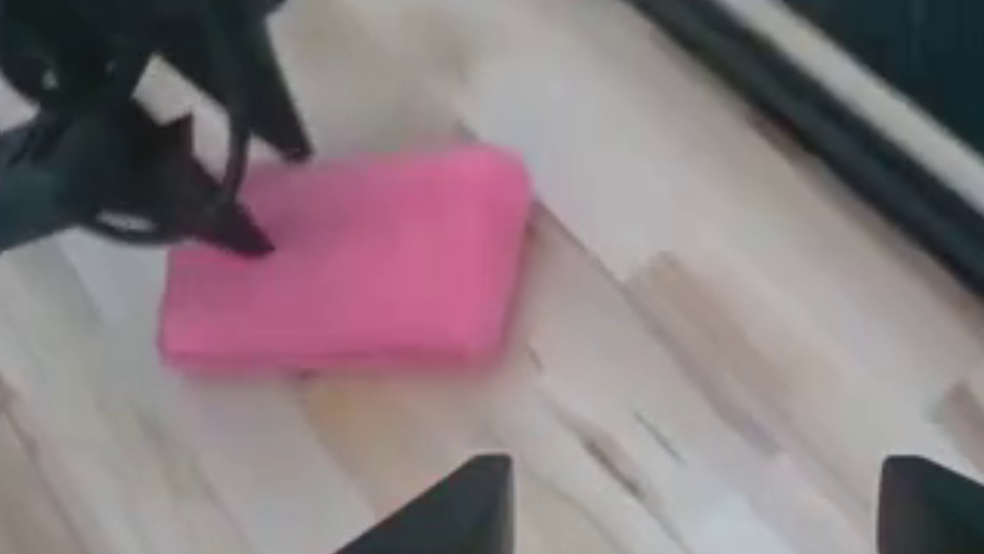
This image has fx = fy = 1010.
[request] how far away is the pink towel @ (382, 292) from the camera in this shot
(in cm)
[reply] 39.3 centimetres
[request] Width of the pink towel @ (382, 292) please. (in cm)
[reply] 8.6 centimetres
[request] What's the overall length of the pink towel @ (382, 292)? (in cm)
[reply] 14.6 centimetres
